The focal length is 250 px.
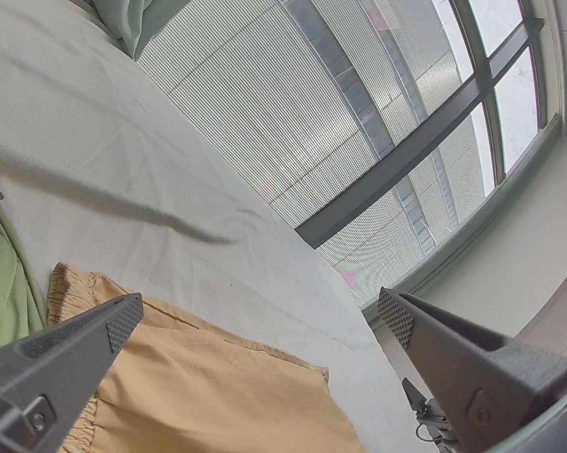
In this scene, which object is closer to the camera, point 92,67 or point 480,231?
point 92,67

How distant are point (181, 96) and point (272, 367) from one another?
37.56 inches

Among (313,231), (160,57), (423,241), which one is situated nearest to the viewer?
(160,57)

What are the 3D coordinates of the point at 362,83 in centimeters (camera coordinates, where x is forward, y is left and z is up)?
(108.2, -40.4, 67.8)

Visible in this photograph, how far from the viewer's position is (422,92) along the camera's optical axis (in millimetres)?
1220

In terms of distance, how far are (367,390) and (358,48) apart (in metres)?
1.309

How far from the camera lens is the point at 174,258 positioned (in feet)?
1.031

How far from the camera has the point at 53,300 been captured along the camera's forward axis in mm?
131

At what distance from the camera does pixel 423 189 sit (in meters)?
1.494

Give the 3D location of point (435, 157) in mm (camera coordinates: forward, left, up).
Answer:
(1390, -940, 381)

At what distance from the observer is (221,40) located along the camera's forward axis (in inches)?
30.36

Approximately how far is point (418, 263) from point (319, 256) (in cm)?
94.1

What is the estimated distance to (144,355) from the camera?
0.152m

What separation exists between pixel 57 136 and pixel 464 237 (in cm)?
228.9

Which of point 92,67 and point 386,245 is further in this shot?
point 386,245

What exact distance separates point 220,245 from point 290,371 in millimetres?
241

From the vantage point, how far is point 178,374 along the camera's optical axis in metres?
0.164

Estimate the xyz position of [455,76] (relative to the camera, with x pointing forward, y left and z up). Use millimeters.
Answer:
(1233, -1108, 862)

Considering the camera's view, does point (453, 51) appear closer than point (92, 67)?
No

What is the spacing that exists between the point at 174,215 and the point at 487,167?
219.5 cm

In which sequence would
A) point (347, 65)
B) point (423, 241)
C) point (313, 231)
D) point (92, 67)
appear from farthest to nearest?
point (423, 241)
point (313, 231)
point (347, 65)
point (92, 67)

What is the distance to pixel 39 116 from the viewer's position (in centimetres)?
19.0

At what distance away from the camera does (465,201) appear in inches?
66.77
